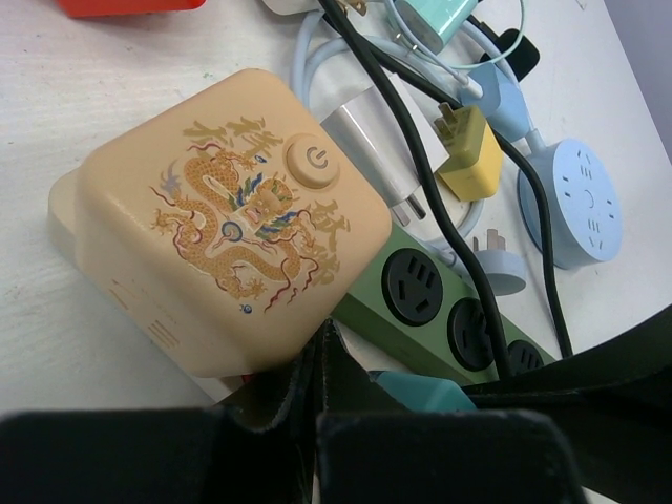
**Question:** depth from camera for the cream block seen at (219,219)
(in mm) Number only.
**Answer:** 85

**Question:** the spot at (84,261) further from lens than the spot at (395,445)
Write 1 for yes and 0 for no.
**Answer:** 1

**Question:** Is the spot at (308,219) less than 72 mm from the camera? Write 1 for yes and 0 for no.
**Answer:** 0

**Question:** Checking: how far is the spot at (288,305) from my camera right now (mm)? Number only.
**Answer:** 88

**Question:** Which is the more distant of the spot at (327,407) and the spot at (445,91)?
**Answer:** spot at (445,91)

